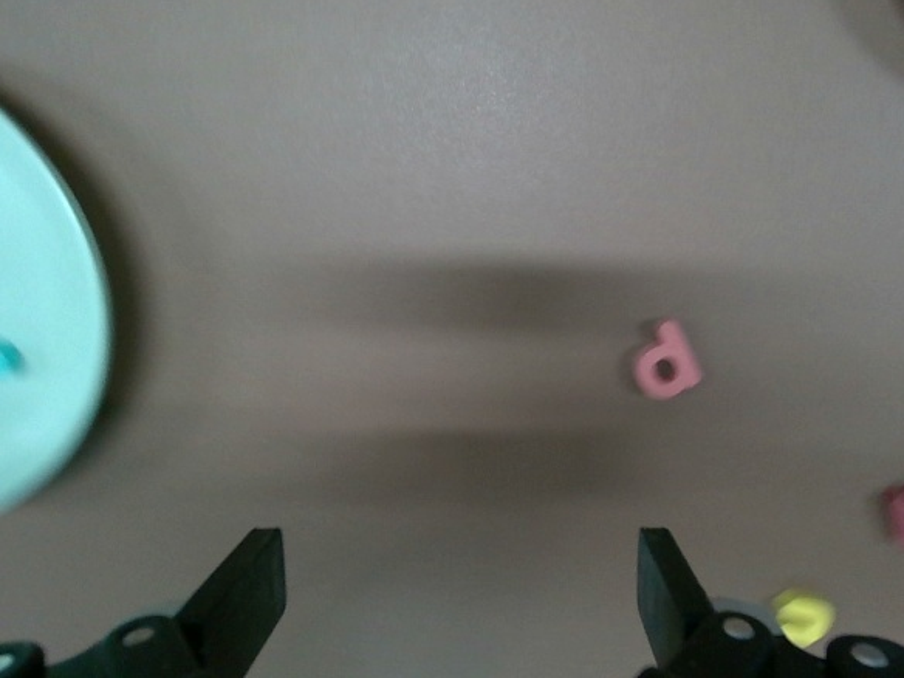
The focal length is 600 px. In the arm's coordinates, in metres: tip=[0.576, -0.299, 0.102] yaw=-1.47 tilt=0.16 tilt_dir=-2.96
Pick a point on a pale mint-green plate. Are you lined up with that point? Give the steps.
Pale mint-green plate: pixel (53, 279)
Going straight down, the gripper lands at: (473, 394)
Gap right in the image ≈ -0.172 m
Gap up in the image ≈ 0.059 m
Image right, in the arm's axes = (cos(yaw), sin(yaw)) = (cos(-1.47), sin(-1.47)) = (0.101, -0.995)
Image up, in the arm's axes = (-sin(yaw), cos(yaw)) = (0.995, 0.101)
Move = gap right × image right + gap up × image up = -0.172 × (0.101, -0.995) + 0.059 × (0.995, 0.101) = (0.041, 0.177) m
New position = tip + move = (0.576, -0.299) + (0.041, 0.177) = (0.617, -0.122) m
Length of the move = √(0.041² + 0.177²) = 0.182 m
Lined up (within 0.02 m)? 0.182 ≥ 0.02, so no
